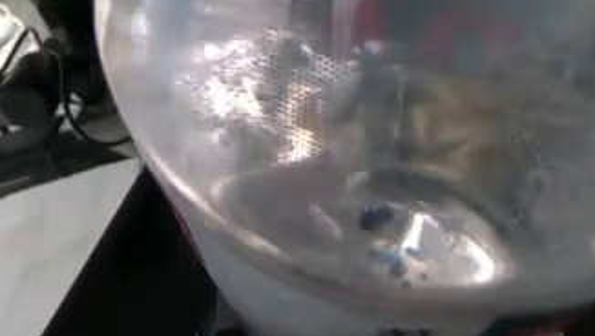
Quick sanity check: pixel x=33, y=79 more than 40 cm out from the camera?

yes

Depth reading at pixel x=81, y=152, in centimetres? No need to be exact.

71

Is pixel x=44, y=110 more distant from the camera than 100 cm?

no

Tell me the distance between the camera and pixel x=68, y=128. In centimetres, please. No need to be exact.

69

How far apart are pixel x=81, y=152 and pixel x=44, y=110 in real space, point to point, in centimetres? No need to be exact.

7

